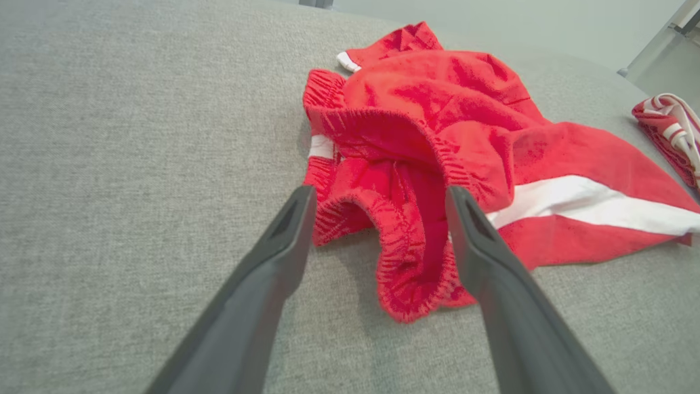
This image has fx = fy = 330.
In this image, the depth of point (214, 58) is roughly 23.7 cm.
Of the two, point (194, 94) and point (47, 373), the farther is point (194, 94).
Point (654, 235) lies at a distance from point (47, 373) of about 33.0 cm.
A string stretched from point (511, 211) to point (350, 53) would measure 17.4 cm.
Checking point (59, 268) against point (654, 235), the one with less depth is point (59, 268).
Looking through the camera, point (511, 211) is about 18.4 cm away.
